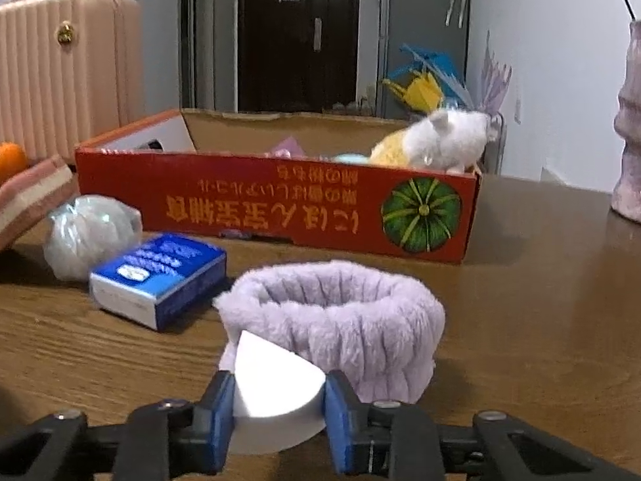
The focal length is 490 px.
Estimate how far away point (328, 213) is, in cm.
36.2
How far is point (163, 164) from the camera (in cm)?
37.1
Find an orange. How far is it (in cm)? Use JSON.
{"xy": [2, 161], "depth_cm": 51.6}
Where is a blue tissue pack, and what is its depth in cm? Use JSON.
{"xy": [152, 284], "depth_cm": 26.8}
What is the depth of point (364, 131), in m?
0.55
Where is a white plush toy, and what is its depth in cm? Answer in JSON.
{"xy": [448, 141], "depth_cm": 32.9}
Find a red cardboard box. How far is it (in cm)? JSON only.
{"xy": [196, 171], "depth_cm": 36.7}
